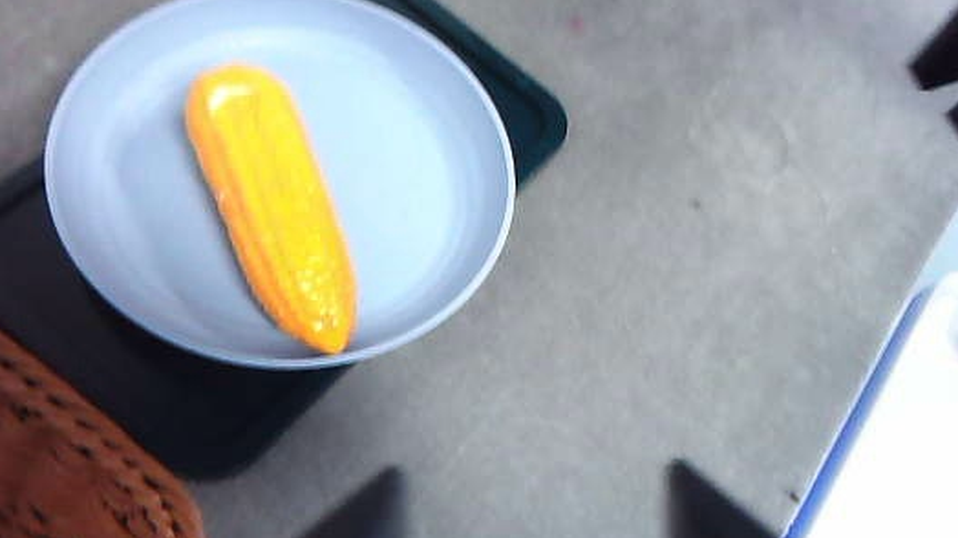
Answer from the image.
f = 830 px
For a two-finger grasp, how wide is the corn at (271, 231)? Give it in millimetres. Reply in plain English.
Best guess: 47 mm.
depth of the plate at (125, 238)
Give it in millimetres. Reply in plain English.
Estimated at 361 mm.
